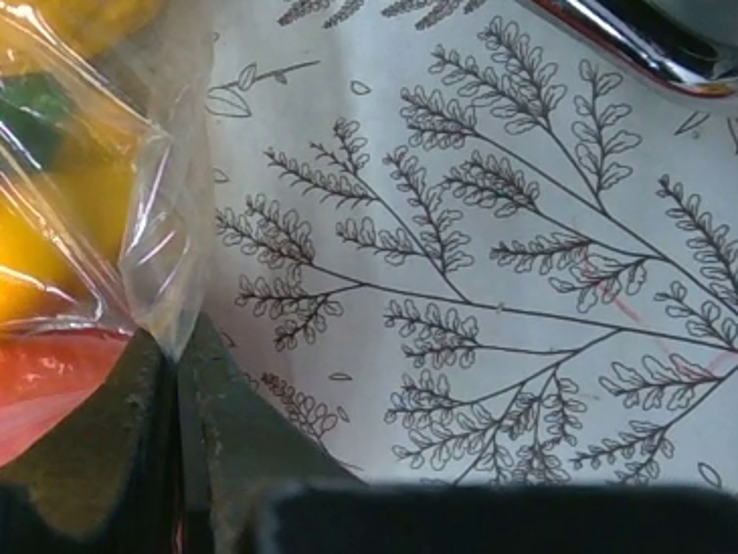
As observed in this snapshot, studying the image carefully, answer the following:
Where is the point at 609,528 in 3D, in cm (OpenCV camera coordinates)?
(0.9, 0.9, 3.6)

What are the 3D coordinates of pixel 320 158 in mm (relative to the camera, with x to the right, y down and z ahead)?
(-11, -25, 182)

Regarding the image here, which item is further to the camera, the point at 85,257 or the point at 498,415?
the point at 498,415

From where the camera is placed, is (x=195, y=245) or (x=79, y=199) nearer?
(x=79, y=199)

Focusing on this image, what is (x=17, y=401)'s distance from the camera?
0.156 metres

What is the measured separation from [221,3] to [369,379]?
0.281 ft

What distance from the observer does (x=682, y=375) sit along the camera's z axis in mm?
166

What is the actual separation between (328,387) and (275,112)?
60 mm

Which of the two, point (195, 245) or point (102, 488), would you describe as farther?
point (195, 245)

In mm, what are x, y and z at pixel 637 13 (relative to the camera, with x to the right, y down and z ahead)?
(42, -43, 150)

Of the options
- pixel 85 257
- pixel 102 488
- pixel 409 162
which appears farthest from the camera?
pixel 409 162

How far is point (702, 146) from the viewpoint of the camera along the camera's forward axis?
15.8cm

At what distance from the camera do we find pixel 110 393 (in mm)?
103

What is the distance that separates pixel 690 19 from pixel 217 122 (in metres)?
0.092

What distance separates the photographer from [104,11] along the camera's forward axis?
0.488 feet

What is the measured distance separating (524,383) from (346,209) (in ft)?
0.157

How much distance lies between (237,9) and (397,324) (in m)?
0.074

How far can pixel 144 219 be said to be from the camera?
167mm

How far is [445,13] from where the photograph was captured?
168 mm

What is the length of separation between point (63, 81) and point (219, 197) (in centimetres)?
5.1

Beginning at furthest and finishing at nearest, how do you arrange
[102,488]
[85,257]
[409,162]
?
[409,162] > [85,257] > [102,488]

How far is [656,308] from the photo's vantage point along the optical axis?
0.166 meters

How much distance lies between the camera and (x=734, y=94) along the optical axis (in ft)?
0.462
